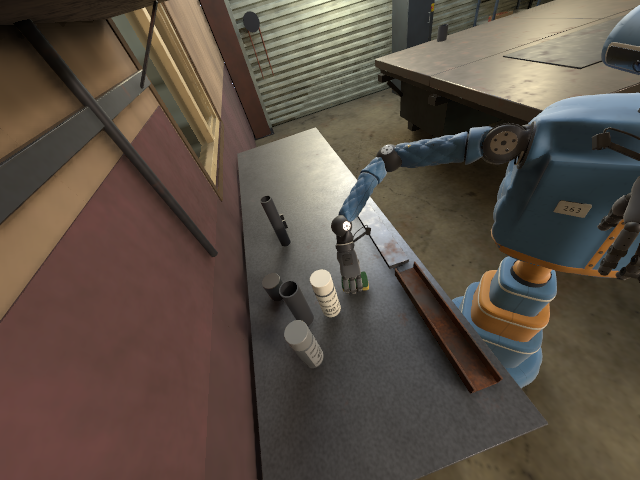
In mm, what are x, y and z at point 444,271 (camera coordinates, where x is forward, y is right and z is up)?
(2009, 1040, -263)

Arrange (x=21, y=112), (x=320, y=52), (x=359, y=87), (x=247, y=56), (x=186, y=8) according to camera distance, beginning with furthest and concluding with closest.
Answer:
1. (x=359, y=87)
2. (x=320, y=52)
3. (x=247, y=56)
4. (x=186, y=8)
5. (x=21, y=112)

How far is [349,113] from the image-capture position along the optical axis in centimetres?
473.7

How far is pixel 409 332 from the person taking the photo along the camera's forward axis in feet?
2.452

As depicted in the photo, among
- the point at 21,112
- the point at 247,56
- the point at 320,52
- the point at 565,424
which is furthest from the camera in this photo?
the point at 320,52

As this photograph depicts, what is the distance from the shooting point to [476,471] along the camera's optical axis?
1221mm

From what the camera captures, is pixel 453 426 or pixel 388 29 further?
pixel 388 29

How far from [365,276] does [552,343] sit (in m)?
1.541

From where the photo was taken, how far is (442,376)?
65.3cm

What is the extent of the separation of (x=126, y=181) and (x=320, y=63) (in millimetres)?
5173

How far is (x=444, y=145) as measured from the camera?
74.0 centimetres

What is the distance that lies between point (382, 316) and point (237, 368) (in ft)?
1.563

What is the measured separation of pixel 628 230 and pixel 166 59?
1.698 metres

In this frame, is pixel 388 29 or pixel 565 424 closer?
pixel 565 424

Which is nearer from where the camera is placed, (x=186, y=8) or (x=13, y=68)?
(x=13, y=68)

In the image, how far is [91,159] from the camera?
17.39 inches

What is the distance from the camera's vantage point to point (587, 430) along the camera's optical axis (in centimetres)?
123.7

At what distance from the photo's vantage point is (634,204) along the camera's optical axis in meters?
0.390

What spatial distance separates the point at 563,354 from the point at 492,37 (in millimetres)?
3269

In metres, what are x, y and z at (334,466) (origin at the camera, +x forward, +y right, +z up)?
(0.577, 0.035, -0.543)

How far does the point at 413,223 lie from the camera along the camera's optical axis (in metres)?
2.441

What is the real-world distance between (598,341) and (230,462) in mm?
2134

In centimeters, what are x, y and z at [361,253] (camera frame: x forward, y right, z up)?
(99.6, 17.2, -5.6)
